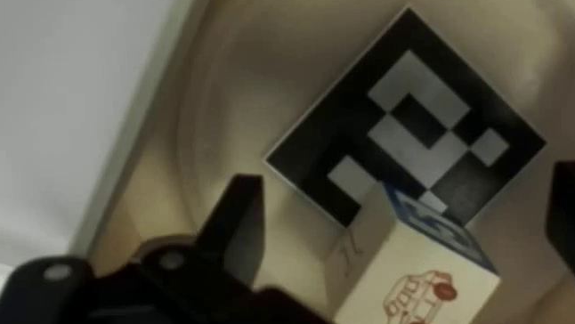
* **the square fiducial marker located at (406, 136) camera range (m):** 0.168
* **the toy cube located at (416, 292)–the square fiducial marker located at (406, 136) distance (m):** 0.040
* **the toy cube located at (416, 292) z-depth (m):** 0.152
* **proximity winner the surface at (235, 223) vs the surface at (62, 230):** surface at (235, 223)
